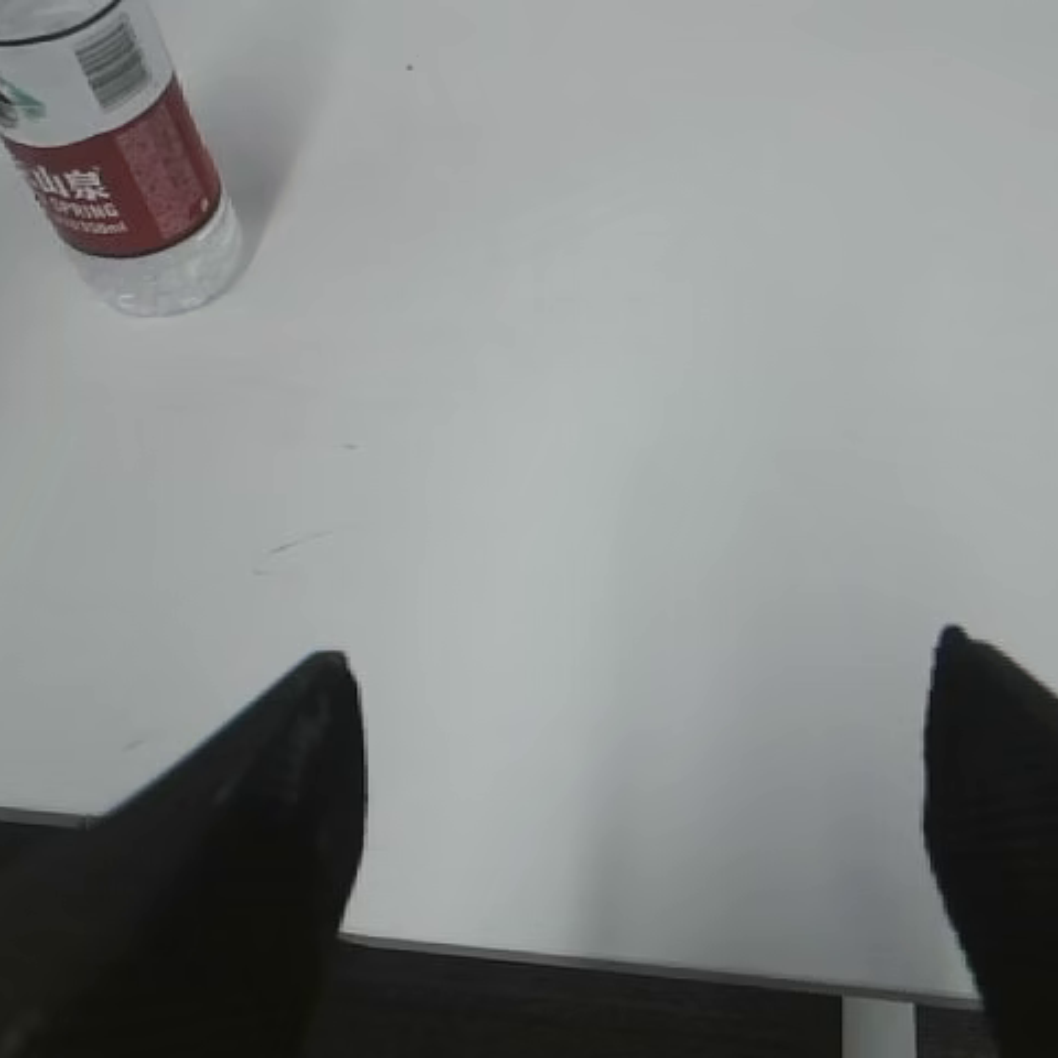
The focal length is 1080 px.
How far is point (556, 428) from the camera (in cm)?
40.3
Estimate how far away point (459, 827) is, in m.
0.324
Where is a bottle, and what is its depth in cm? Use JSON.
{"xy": [111, 153], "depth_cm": 36.0}
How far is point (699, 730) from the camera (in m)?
0.341
